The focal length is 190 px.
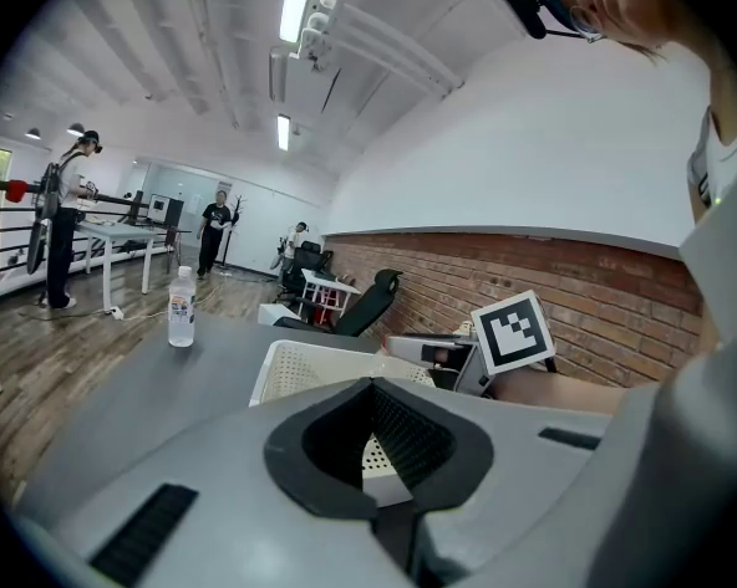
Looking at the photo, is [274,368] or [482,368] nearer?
[482,368]

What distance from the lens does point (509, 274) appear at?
76.1 centimetres

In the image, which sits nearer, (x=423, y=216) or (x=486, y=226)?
(x=486, y=226)

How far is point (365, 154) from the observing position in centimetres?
285.0

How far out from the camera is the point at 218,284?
282.9 cm

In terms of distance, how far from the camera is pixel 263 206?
3.969 m

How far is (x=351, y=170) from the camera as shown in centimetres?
344.0

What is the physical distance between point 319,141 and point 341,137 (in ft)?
2.054

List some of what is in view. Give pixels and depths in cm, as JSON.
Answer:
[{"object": "box", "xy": [294, 371], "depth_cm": 35.4}]

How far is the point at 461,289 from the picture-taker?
0.999 metres

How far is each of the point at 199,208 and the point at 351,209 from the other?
3889 mm

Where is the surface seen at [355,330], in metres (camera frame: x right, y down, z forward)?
(-0.083, 0.231, 1.191)

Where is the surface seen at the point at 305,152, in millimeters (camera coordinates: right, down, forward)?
(-1494, -3359, 3679)

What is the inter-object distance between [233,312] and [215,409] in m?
2.373

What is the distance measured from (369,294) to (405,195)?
2.890ft

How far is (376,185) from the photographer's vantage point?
2055 millimetres

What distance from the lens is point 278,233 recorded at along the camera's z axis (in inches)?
169.01
